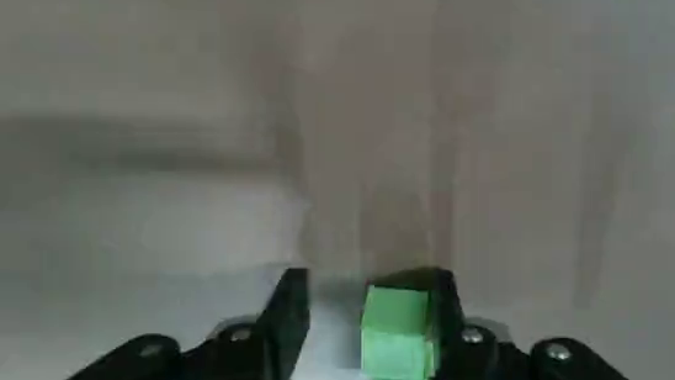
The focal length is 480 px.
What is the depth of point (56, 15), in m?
0.137
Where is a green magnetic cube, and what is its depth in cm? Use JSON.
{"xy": [398, 351], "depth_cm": 13.9}
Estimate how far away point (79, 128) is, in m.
0.149
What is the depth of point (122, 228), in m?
0.160
